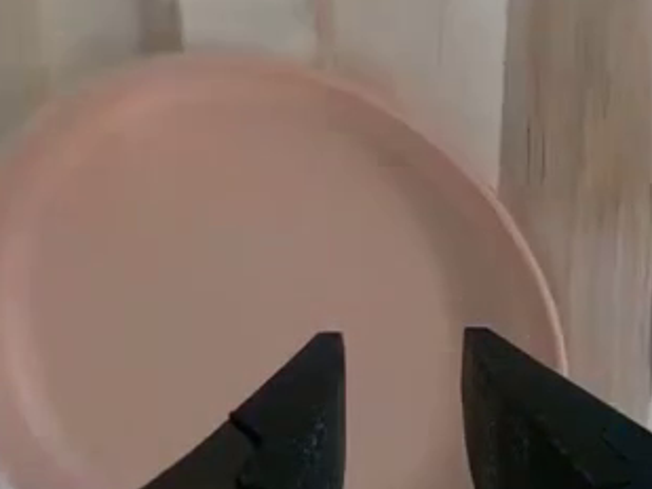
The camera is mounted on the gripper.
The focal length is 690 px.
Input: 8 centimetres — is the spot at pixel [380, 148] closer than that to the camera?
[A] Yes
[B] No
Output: B
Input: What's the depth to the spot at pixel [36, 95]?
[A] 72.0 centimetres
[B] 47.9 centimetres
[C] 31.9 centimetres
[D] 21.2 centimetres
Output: D
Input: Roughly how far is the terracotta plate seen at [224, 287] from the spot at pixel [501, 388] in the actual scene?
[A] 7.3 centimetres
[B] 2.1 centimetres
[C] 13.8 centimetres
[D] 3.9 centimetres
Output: C
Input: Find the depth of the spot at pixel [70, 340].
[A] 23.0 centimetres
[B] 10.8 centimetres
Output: A
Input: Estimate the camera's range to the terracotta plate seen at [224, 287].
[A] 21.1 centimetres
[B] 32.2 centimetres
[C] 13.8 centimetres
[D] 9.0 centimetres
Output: A
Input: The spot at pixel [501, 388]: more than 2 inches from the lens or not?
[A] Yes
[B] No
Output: A
